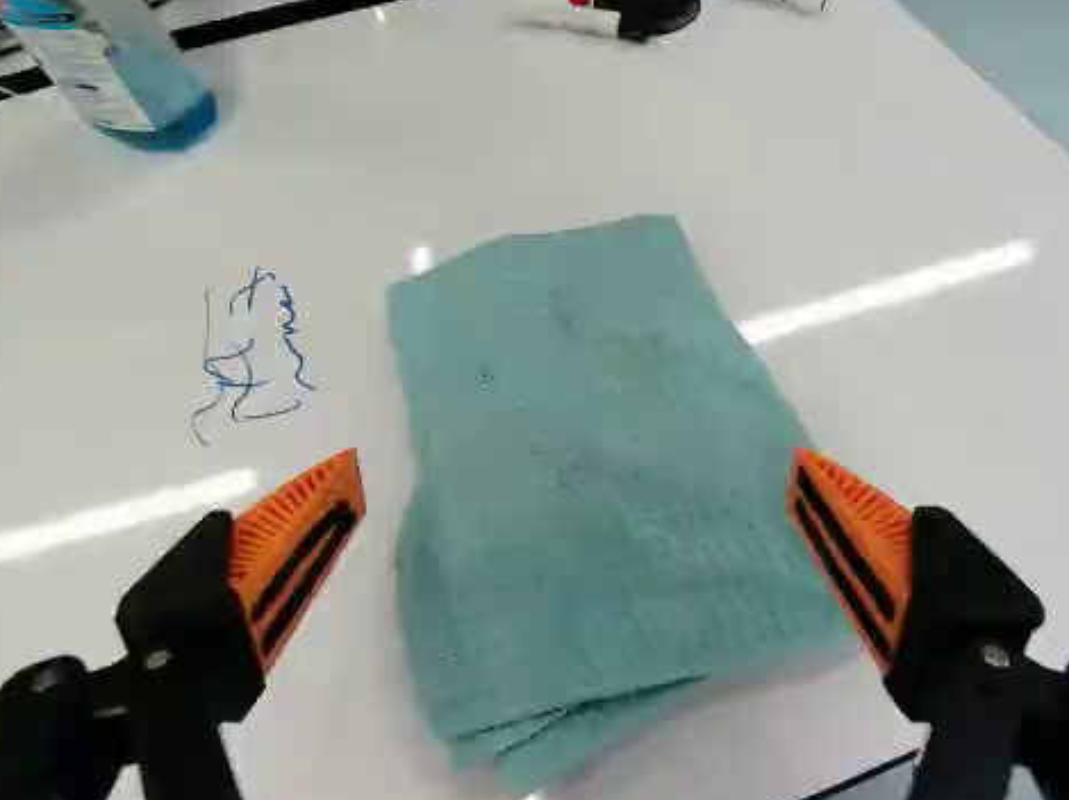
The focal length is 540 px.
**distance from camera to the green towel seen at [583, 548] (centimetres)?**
22.4 centimetres.

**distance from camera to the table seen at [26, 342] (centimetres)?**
31.9 centimetres.

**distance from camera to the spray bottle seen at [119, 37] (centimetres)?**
33.1 centimetres.

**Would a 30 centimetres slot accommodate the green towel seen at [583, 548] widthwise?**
Yes.

